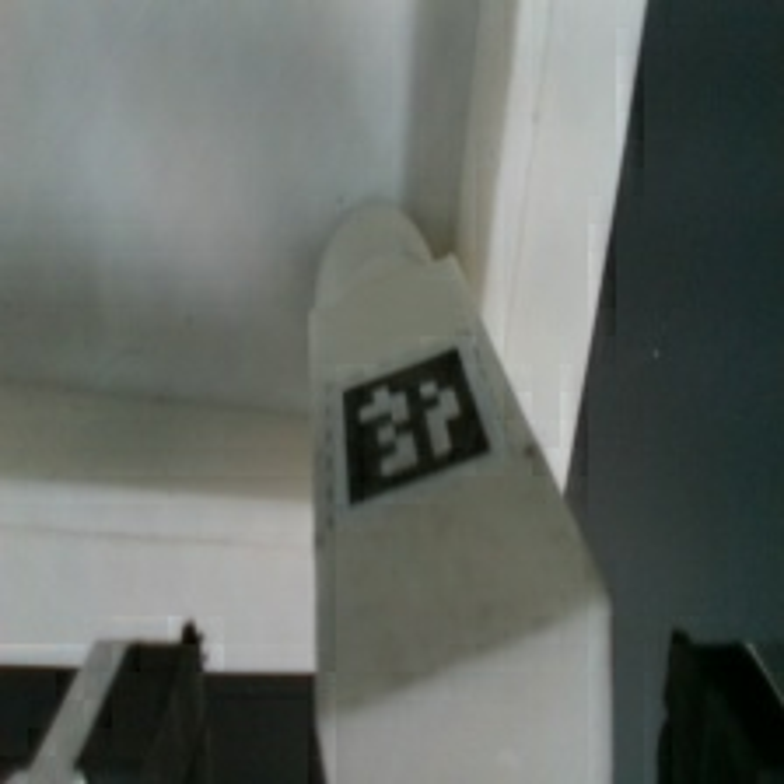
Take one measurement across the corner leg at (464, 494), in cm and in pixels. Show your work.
Actual size: about 3.3 cm
Opposite edges: (315, 498), (560, 493)
Size in pixels = sqrt((560 - 315)^2 + (498 - 493)^2) = 245 px
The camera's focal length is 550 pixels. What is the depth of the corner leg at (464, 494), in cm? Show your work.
Depth = focal length * actual size / size in pixels = 550 * 3.3 / 245 = 7.4 cm
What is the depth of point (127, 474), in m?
0.12
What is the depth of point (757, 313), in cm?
17.1
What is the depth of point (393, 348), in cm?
9.9
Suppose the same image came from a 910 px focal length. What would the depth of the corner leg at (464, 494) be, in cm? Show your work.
Depth = focal length * actual size / size in pixels = 910 * 3.3 / 245 = 12.3 cm
